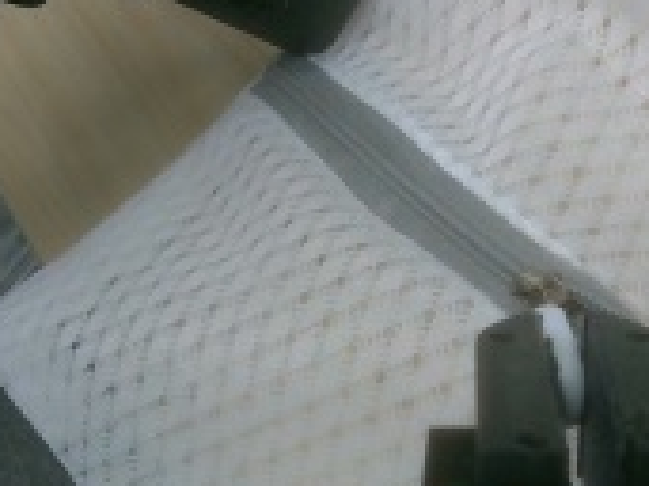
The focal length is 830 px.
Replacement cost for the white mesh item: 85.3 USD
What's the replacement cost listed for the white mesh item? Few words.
85.3 USD
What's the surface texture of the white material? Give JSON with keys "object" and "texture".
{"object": "white material", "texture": "mesh-like, with rows of small holes"}
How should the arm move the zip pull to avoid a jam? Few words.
Slowly, along the zip line
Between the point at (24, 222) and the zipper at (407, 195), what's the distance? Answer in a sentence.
The zipper at (407, 195) lies at a distance from the point at (24, 222) of about 4.8 inches.
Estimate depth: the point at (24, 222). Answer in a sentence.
From where the picture was taken, the point at (24, 222) is about 9.7 inches away.
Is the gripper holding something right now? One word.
Yes
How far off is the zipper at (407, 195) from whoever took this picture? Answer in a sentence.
From the lens, the zipper at (407, 195) is about 6.8 inches away.
